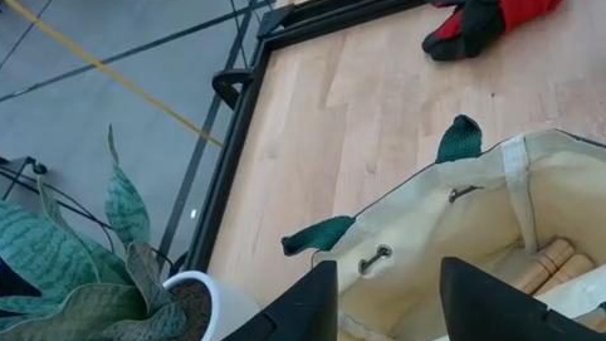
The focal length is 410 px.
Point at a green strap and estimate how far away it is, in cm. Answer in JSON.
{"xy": [460, 145], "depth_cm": 24.0}
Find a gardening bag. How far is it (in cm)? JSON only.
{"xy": [533, 191], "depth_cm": 26.3}
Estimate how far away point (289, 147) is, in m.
0.53
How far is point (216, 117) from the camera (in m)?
2.16
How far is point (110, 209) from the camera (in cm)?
31.5
